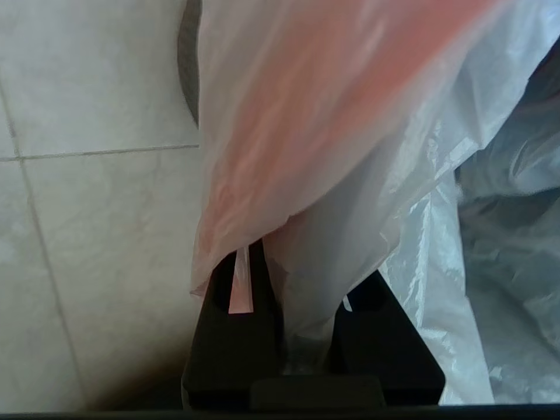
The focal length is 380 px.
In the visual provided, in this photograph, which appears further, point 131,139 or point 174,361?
point 174,361

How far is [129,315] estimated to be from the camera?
431mm

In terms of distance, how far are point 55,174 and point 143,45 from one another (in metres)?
0.137

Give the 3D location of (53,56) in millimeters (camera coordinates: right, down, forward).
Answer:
(-177, -120, 283)

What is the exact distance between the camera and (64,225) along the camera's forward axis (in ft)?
1.141

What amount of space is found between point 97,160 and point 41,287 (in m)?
0.154

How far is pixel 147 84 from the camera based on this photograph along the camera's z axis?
32.0 centimetres

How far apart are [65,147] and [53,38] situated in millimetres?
87

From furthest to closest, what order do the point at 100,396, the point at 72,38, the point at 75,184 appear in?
1. the point at 100,396
2. the point at 75,184
3. the point at 72,38

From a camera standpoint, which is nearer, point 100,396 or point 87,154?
point 87,154

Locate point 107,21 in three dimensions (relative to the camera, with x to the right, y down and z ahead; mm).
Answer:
(-136, -147, 287)

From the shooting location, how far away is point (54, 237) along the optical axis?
0.351 meters

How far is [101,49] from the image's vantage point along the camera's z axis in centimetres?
29.4

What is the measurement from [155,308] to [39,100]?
25.8 centimetres

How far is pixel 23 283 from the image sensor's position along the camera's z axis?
36.1 centimetres

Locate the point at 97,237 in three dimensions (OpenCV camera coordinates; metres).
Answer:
(-0.184, 0.028, 0.367)

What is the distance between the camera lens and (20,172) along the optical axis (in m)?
0.311

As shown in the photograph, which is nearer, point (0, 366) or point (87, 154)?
point (87, 154)

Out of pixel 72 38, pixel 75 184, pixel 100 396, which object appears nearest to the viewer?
pixel 72 38

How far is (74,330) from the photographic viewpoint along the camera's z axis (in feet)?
1.348

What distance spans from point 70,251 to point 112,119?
0.469 feet

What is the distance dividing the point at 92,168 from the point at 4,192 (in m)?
0.077

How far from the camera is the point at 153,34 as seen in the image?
0.997ft
